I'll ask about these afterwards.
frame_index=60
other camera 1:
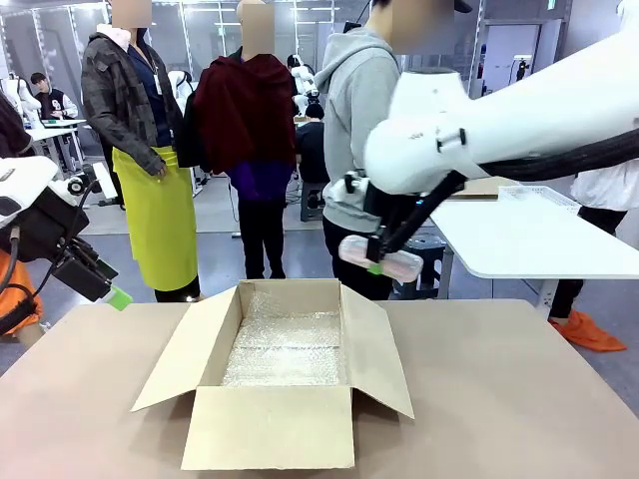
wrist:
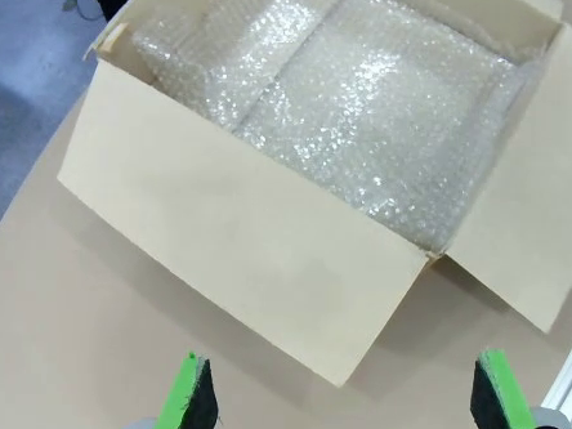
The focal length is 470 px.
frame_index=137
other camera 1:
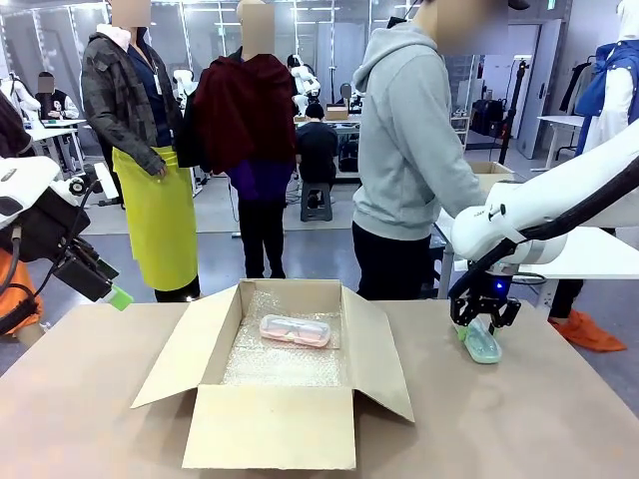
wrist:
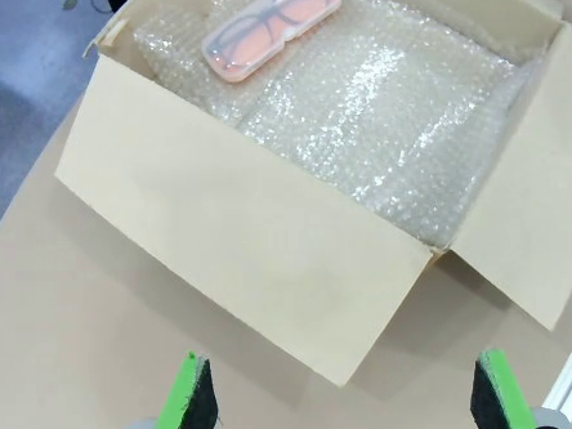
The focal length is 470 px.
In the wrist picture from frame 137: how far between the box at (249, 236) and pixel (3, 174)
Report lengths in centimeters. 167.1 cm
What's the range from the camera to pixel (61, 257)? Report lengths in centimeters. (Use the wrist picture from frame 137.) 47.1 cm
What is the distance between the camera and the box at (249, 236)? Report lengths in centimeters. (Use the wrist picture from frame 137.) 36.0 cm
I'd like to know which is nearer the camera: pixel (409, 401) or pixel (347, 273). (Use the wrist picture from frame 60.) Pixel (347, 273)
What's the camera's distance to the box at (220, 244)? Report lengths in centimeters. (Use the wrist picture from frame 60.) 37.0 cm
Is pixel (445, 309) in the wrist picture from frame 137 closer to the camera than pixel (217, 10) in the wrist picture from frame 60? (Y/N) Y
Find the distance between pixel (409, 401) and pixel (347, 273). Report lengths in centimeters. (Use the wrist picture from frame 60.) 15.2 cm
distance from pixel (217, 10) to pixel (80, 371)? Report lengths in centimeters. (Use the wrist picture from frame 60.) 42.4 cm
